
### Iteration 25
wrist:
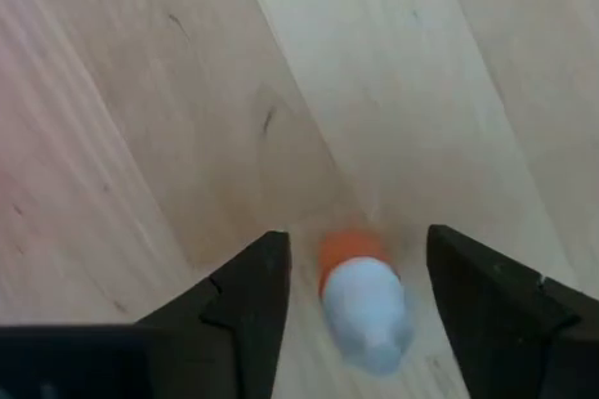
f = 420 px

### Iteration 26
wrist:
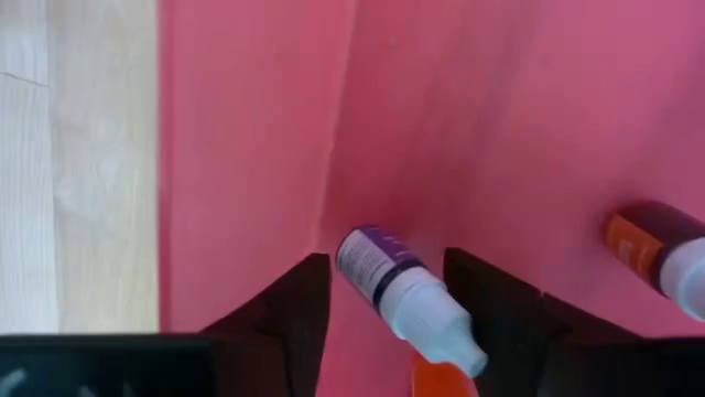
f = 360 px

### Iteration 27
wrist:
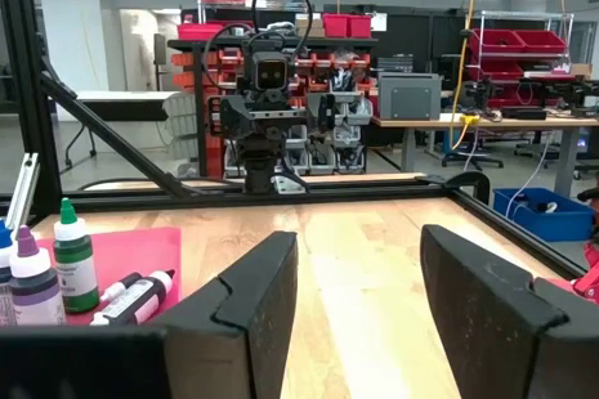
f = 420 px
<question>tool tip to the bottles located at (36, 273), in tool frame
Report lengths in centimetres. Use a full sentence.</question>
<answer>In the tool frame, the bottles located at (36, 273) is offset from the fingertips by 24.7 cm left, 14.6 cm down and 19.6 cm forward.</answer>
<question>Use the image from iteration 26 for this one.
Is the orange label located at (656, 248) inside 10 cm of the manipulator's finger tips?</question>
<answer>Yes.</answer>
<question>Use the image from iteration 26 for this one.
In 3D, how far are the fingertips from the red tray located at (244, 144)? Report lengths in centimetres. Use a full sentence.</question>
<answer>Distance from the claw tips to the red tray located at (244, 144) is estimated at 5.5 cm.</answer>
